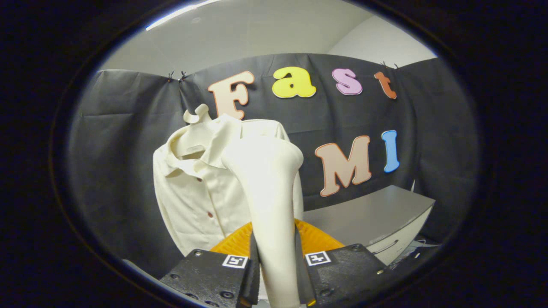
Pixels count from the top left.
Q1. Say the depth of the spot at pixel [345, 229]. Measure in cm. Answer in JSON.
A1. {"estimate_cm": 34.9}

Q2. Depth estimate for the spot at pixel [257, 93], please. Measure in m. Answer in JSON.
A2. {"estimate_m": 0.655}

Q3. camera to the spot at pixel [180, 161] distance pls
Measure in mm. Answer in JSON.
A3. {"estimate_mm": 264}

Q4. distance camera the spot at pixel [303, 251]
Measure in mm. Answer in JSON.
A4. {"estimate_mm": 73}

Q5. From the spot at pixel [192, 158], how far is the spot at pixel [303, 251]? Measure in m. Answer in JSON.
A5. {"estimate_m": 0.323}

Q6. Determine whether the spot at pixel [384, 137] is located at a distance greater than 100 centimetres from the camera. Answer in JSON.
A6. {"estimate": false}

